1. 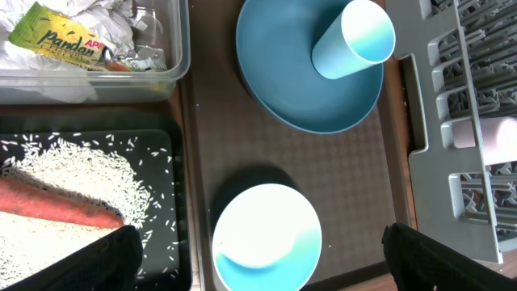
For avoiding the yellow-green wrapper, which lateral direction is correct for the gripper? right
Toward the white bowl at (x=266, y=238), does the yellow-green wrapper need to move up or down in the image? down
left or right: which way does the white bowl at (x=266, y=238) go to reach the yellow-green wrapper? left
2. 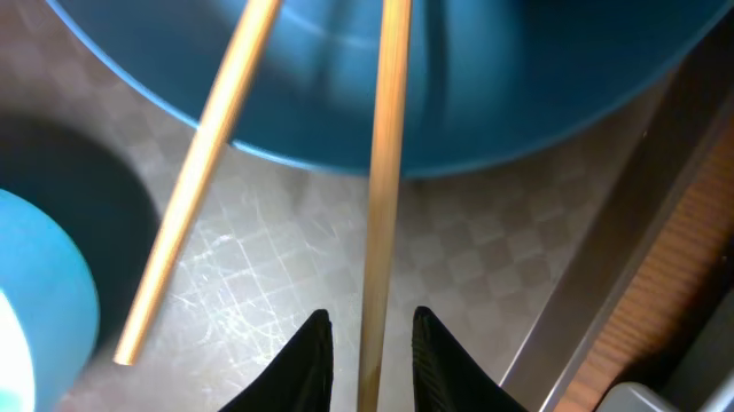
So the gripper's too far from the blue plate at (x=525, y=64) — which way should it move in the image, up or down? up
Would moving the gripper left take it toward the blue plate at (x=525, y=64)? Nope
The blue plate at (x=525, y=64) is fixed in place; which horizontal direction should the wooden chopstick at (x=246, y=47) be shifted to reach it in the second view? right
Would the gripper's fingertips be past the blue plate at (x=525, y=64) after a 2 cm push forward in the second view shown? Nope
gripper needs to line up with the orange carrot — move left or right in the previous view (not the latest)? left
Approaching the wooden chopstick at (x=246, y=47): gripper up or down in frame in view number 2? up
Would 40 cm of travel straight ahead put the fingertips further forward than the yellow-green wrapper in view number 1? Yep
